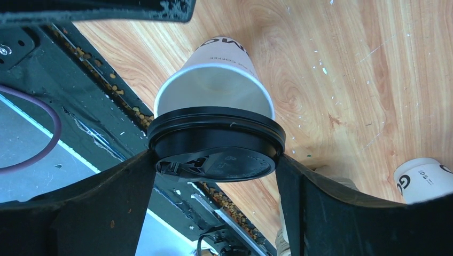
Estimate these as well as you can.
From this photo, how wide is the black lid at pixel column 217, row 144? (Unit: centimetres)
8.0 cm
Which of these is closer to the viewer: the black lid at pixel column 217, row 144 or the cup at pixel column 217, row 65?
the black lid
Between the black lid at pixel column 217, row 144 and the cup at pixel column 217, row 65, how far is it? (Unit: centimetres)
5.5 cm
